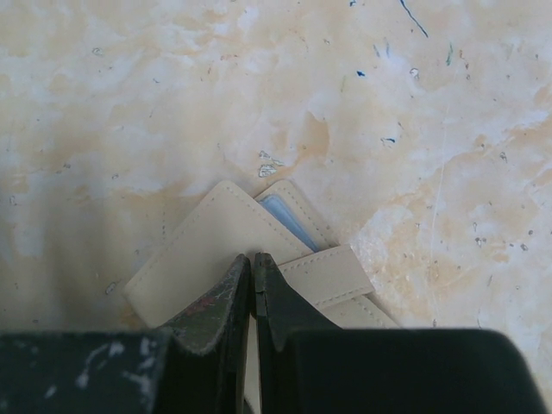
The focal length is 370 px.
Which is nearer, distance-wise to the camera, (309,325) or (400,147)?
(309,325)

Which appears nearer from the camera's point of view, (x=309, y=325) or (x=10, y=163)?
(x=309, y=325)

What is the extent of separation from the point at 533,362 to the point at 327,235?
0.355ft

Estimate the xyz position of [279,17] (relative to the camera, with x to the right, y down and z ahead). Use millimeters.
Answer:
(2, -89, 176)

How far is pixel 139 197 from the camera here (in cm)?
16.4

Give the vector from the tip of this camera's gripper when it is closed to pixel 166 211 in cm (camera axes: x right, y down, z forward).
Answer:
(-3.9, -1.9, 1.6)

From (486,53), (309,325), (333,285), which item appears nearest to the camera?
(309,325)

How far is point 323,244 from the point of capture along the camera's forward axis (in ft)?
0.55

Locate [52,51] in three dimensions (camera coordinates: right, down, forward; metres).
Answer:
(-0.104, -0.072, 0.168)

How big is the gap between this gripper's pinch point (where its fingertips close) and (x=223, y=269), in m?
0.02

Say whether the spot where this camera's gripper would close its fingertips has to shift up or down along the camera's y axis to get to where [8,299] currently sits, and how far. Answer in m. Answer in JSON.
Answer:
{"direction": "down", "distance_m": 0.019}

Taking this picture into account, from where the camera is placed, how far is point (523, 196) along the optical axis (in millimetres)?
175

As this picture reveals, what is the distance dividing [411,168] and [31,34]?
18.7 centimetres

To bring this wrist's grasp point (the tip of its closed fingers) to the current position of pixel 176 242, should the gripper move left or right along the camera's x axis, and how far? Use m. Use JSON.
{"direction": "left", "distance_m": 0.034}

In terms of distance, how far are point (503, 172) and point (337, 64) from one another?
0.302 feet

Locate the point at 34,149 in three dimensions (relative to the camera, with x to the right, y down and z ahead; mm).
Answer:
(-109, -26, 163)

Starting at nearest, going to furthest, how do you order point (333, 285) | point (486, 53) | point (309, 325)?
point (309, 325)
point (333, 285)
point (486, 53)

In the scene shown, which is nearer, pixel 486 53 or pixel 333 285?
pixel 333 285

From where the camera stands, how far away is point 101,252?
16.1cm

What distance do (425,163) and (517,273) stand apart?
65 millimetres

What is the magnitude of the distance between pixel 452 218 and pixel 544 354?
0.07 metres

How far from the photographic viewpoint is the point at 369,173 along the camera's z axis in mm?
172

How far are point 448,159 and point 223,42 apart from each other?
0.12 metres

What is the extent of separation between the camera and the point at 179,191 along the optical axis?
0.543 ft

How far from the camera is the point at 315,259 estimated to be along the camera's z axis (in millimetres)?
160

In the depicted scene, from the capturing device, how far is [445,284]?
6.67 inches

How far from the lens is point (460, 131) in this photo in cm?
17.7
